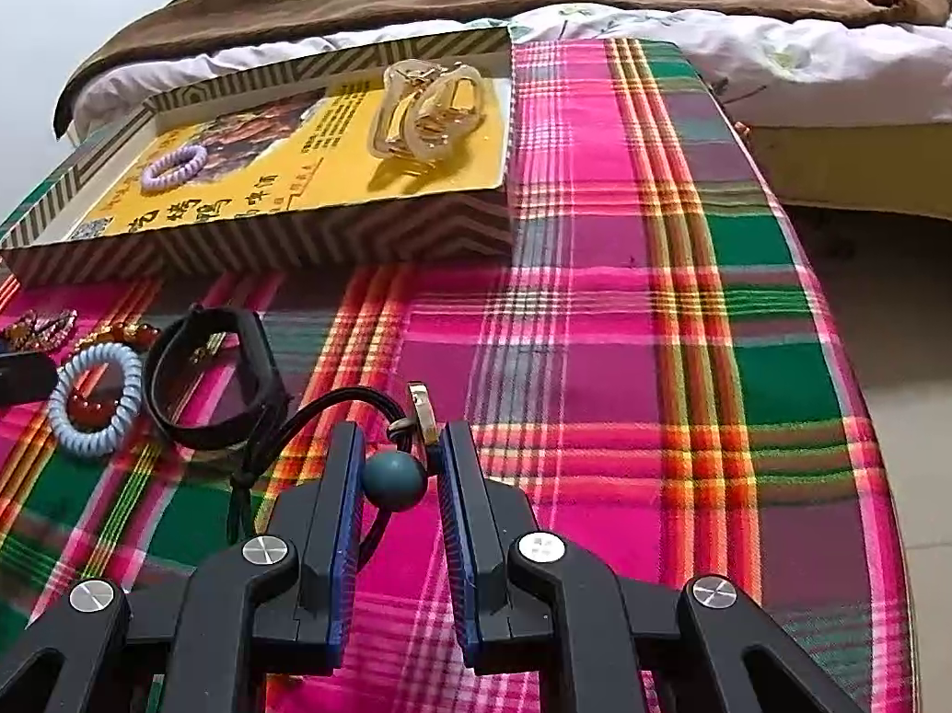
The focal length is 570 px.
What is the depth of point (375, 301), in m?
0.239
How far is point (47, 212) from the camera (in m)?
0.354
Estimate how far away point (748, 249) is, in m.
0.210
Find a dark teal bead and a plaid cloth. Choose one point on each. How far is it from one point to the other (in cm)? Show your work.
Dark teal bead: at (391, 471), depth ≈ 10.8 cm
Plaid cloth: at (653, 368), depth ≈ 18.1 cm
Gap in the image plane ≈ 9.1 cm
Depth gap = 18.1 − 10.8 = 7.3 cm
Distance = √(gap in the image plane² + depth gap²) = √(9.1² + 7.3²) = 11.7 cm
